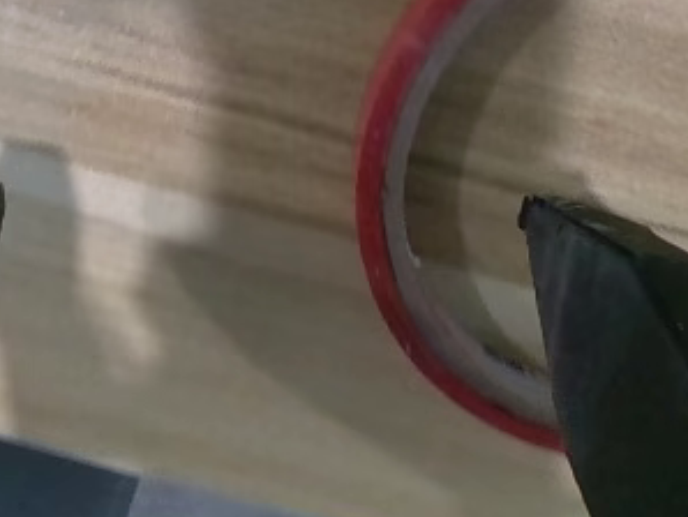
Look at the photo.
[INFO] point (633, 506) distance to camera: 101 mm
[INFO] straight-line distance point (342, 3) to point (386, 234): 35 mm
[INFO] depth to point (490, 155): 147 mm
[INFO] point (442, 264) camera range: 153 mm
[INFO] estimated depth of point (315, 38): 137 mm
